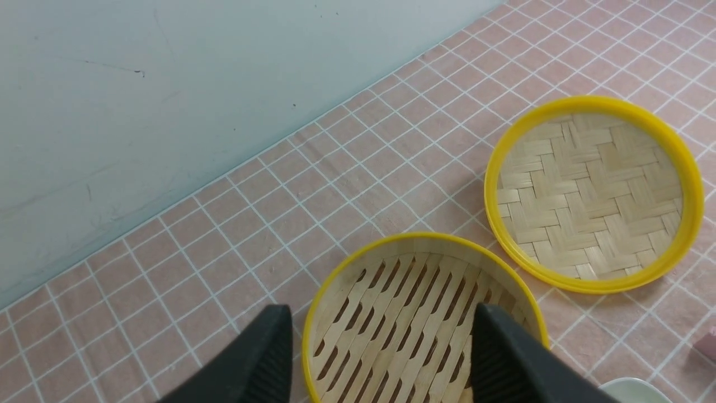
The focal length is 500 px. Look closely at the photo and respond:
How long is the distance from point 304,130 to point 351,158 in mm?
87

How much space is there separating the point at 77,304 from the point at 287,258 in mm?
242

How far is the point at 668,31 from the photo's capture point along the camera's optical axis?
0.782 m

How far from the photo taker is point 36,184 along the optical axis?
0.507 meters

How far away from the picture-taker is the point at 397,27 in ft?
2.285

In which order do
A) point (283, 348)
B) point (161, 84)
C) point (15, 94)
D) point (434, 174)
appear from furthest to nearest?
point (434, 174) > point (161, 84) > point (15, 94) > point (283, 348)

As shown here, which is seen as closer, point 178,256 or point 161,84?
point 161,84

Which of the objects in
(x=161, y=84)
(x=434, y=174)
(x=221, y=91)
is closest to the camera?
(x=161, y=84)

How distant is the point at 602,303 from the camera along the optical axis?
534mm

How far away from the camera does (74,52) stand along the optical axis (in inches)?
17.45

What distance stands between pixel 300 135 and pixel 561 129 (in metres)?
0.339

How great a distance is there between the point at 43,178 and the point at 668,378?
0.642 meters

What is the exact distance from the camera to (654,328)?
1.685 ft

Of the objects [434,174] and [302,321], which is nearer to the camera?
[302,321]

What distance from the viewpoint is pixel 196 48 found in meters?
0.517

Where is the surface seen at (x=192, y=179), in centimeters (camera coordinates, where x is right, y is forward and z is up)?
(-21.4, 63.8, 3.6)

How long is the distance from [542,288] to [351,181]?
0.865ft

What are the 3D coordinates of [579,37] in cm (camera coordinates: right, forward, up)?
(33.8, 78.9, 26.5)

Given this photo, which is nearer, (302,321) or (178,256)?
(302,321)

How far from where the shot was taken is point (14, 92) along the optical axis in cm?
43.4

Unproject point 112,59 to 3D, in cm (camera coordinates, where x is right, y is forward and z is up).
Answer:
(-23.0, 46.9, 13.7)

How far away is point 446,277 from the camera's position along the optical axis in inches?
20.65

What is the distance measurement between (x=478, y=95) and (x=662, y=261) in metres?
0.330
